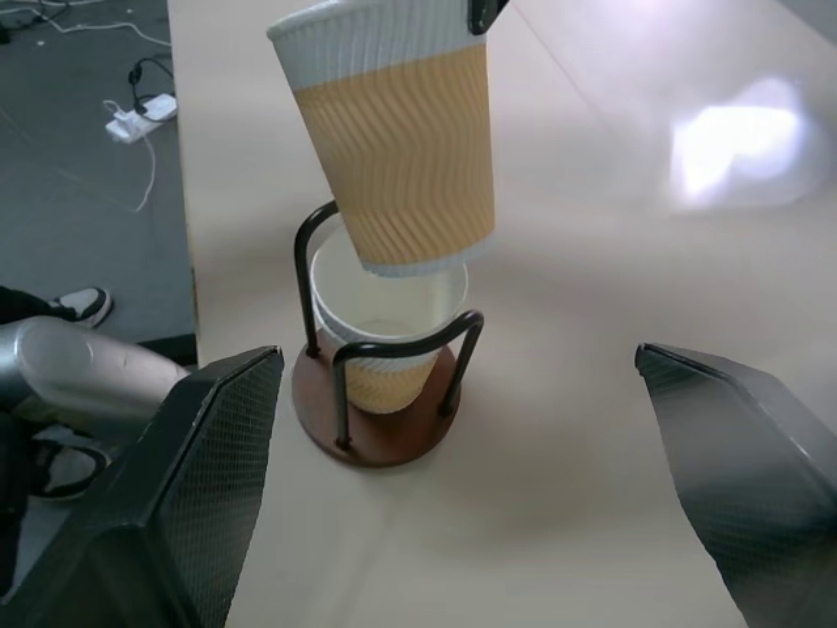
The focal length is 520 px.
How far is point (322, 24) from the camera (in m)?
0.15
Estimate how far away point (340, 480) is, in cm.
29.2
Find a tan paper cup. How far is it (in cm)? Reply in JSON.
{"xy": [387, 77], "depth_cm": 15.3}
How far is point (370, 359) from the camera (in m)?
0.24
